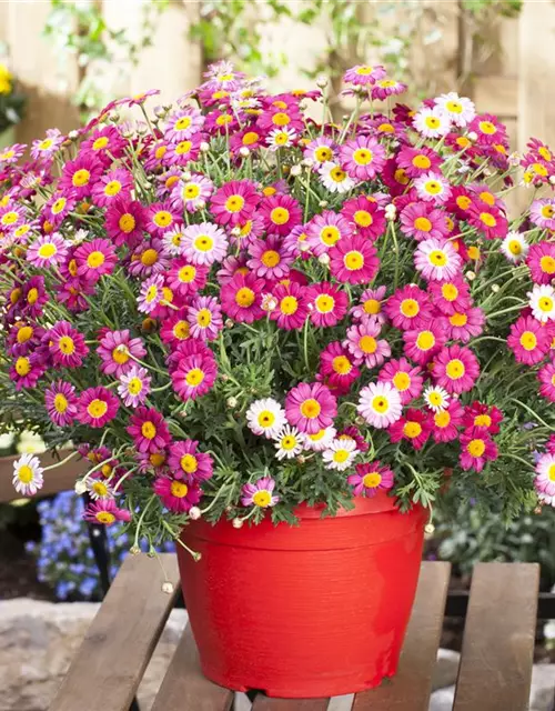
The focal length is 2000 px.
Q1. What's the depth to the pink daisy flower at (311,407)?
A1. approximately 1.57 meters

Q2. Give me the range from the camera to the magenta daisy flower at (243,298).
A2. approximately 1.58 meters

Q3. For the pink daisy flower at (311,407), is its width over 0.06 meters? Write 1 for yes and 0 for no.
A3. 0

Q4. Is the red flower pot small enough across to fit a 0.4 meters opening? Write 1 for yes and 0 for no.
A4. 1

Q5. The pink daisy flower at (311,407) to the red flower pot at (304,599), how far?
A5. approximately 0.20 meters

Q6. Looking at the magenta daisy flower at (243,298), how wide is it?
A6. approximately 0.04 meters

